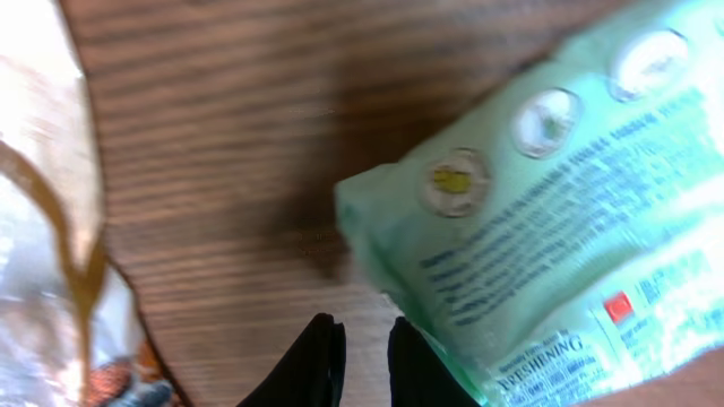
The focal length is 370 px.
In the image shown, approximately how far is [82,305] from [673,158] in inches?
5.91

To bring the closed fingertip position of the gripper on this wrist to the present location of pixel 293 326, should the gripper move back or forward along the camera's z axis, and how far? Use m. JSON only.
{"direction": "forward", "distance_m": 0.022}

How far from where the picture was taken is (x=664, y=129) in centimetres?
6.9

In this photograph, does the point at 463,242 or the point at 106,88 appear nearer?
the point at 463,242

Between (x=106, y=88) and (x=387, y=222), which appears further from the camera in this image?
(x=106, y=88)

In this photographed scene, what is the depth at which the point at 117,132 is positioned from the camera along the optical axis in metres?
0.10

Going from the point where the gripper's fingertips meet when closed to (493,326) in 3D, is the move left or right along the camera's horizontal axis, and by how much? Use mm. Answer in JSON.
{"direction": "right", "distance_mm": 28}

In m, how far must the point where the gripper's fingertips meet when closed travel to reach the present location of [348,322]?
0.02

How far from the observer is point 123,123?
10.0 centimetres

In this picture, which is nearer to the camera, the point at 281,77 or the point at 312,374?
the point at 312,374

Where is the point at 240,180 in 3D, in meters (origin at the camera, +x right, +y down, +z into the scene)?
(-0.034, -0.007, 0.102)

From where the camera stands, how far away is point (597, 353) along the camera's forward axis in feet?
0.25

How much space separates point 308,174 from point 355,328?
0.05 meters

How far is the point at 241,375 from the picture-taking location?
0.416ft

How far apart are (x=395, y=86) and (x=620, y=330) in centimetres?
7.3

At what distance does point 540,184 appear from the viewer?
7.0 cm

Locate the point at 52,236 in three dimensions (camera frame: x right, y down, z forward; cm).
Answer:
(-8.5, 0.9, 9.9)

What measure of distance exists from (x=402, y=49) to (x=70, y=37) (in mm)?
85

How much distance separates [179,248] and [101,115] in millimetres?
43

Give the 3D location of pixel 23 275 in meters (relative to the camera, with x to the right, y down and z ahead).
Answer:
(-0.092, 0.019, 0.098)

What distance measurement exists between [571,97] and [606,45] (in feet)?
0.04

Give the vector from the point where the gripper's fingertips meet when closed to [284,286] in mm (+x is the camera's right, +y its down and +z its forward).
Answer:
(-23, -8, 17)

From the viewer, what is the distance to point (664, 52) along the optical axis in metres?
0.07

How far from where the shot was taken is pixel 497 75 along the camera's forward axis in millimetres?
86

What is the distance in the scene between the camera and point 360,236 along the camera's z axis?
0.08 meters
